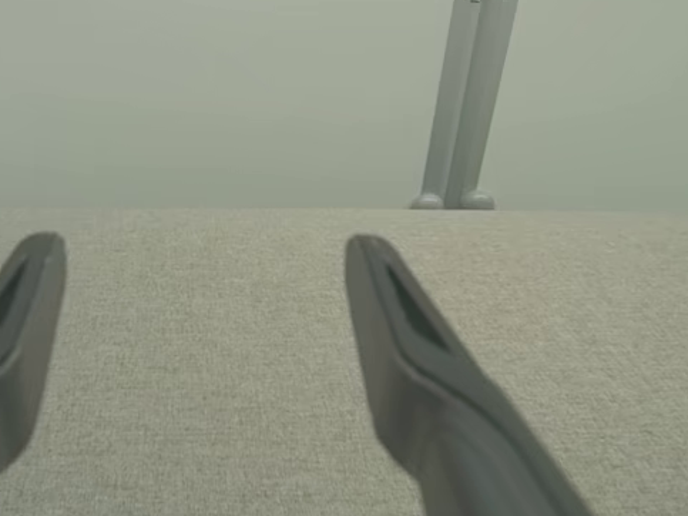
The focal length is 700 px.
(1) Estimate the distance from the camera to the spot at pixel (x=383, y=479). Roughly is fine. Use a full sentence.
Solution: The depth of the spot at pixel (x=383, y=479) is 11 in.
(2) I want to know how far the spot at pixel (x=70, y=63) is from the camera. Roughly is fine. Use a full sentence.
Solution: The distance between the camera and the spot at pixel (x=70, y=63) comes out to 27 in.
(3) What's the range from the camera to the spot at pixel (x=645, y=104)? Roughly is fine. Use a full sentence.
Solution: Relative to the camera, the spot at pixel (x=645, y=104) sits at a depth of 35 in.
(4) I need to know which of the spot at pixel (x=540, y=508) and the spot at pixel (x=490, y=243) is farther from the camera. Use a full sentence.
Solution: When the spot at pixel (x=540, y=508) and the spot at pixel (x=490, y=243) are compared by camera distance, the farther is the spot at pixel (x=490, y=243).
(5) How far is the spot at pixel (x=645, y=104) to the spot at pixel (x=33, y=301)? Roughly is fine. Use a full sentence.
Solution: The 3D distance between the spot at pixel (x=645, y=104) and the spot at pixel (x=33, y=301) comes to 36 in.
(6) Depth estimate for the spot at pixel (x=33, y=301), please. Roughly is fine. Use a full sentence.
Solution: In this image, the depth of the spot at pixel (x=33, y=301) is roughly 3 in.
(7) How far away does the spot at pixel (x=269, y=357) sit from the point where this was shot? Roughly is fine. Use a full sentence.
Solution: In camera coordinates, the spot at pixel (x=269, y=357) has a depth of 13 in.
